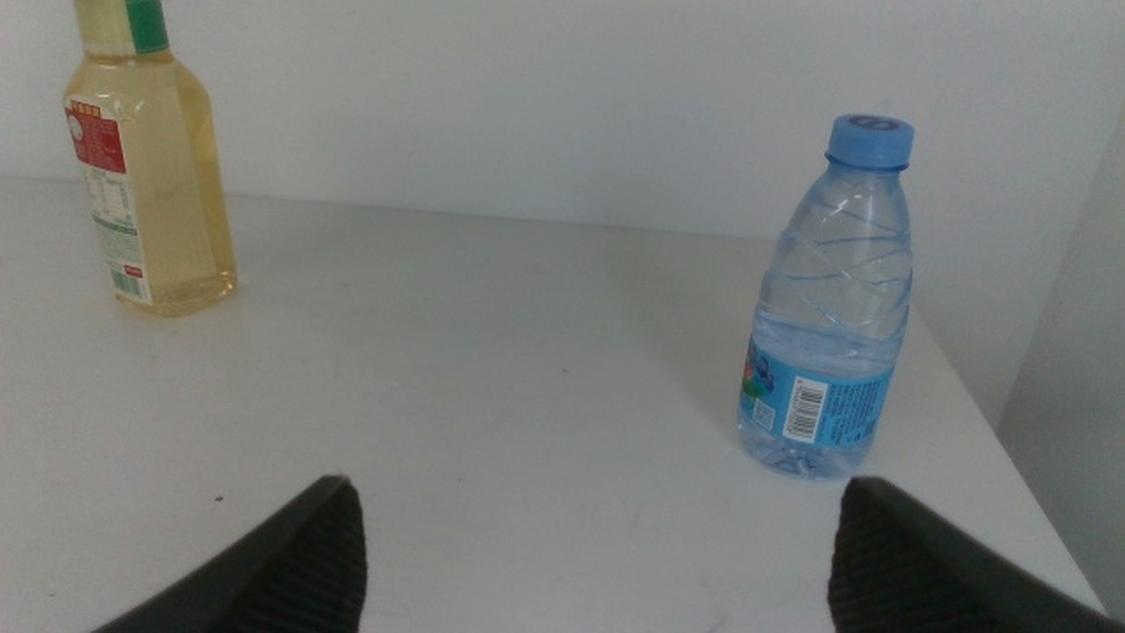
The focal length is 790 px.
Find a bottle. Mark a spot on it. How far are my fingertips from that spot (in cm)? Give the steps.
Where the fingertips would meet: pixel (606, 527), depth ≈ 11.9 cm
Bottle: pixel (834, 299), depth ≈ 34.3 cm
Forward = object depth - fingertip depth = 34.3 - 11.9 = 22.4 cm
Right of the fingertips ≈ 11.0 cm
Down from the fingertips ≈ -3.8 cm
Straight-line distance = √(forward² + right² + down²) = √(22.4² + 11.0² + (-3.8)²) = 25.2 cm
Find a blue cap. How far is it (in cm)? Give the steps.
Position in the image: (869, 143)
Edge pixels: (831, 135), (909, 148)
Size in pixels = √((909 - 831)² + (148 - 135)²) = 79 px
Physical size ≈ 3.0 cm
Depth = focal length × physical size / size in pixels = 790 × 3.0 / 79 = 30.0 cm
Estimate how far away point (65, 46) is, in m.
0.612
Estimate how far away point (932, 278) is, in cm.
66.6
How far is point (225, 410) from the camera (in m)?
0.402
